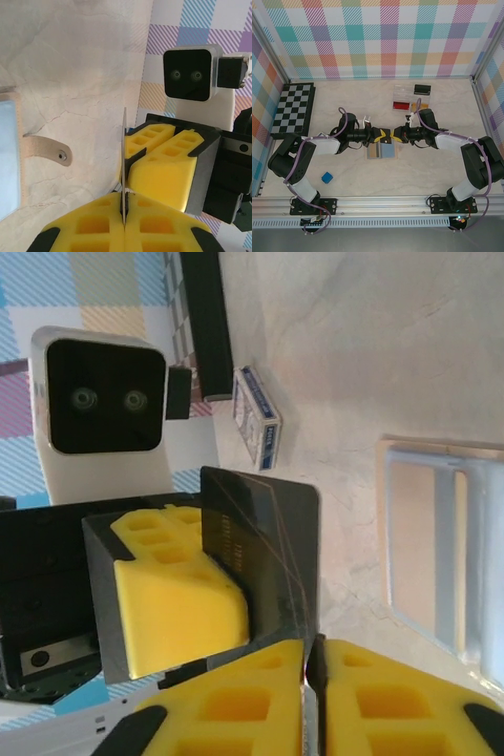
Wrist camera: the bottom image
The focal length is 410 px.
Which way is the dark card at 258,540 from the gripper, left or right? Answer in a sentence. Relative to the end effector, the dark card at 258,540 falls on the left.
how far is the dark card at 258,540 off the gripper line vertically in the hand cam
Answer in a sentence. In the gripper frame, the vertical correction needed to align with the dark card at 258,540 is 0.8 inches up.
